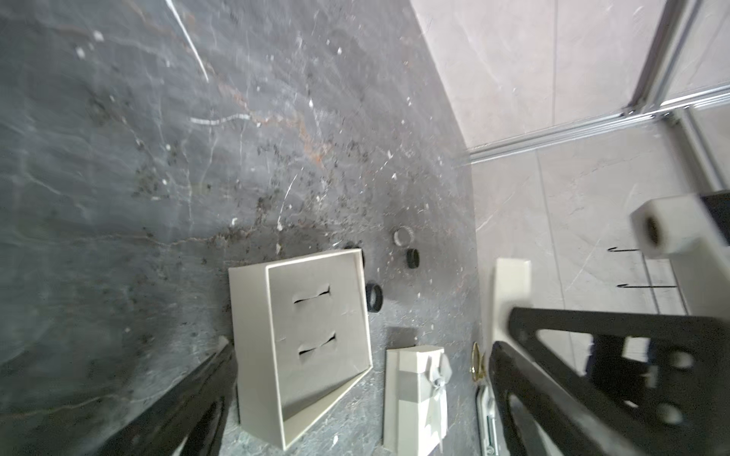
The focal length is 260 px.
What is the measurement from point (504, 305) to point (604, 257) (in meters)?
0.704

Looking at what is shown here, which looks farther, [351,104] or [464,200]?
[464,200]

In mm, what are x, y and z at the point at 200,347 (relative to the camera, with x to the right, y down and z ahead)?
(-71, 53, 111)

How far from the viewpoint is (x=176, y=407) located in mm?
67

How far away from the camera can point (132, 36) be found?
0.342ft

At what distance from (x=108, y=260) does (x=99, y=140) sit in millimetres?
41

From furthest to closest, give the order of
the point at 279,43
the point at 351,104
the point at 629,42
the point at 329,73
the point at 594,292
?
the point at 594,292, the point at 629,42, the point at 351,104, the point at 329,73, the point at 279,43

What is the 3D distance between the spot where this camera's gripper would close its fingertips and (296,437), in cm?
4.7

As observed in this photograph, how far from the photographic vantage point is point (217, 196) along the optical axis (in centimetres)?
12.5

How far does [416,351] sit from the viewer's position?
0.222 metres

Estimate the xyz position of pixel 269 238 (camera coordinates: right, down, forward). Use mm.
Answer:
(-54, 11, 147)

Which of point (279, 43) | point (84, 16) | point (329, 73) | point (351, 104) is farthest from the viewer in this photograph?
point (351, 104)

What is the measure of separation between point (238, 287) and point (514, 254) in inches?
30.02

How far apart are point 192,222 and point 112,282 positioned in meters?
0.034

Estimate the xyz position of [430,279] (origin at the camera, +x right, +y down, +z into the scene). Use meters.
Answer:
(0.094, 0.082, 0.361)

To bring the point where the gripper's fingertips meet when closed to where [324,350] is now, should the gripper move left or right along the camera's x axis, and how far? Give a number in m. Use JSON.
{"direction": "left", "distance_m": 0.022}

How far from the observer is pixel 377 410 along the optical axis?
8.43 inches

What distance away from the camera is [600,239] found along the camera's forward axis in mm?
641

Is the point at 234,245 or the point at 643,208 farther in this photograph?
the point at 643,208

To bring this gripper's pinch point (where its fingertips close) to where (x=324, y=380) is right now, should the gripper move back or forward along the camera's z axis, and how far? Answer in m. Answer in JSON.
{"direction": "forward", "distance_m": 0.038}

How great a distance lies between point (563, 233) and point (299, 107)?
0.769 meters

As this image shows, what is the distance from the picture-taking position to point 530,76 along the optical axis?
595 mm

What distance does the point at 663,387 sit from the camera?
0.103 m

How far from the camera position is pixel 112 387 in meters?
0.087

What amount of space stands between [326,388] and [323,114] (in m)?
0.176

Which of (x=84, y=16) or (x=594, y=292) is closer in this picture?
(x=84, y=16)

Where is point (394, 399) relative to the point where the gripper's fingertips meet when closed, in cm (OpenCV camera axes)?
(2.6, 9.5, 12.4)
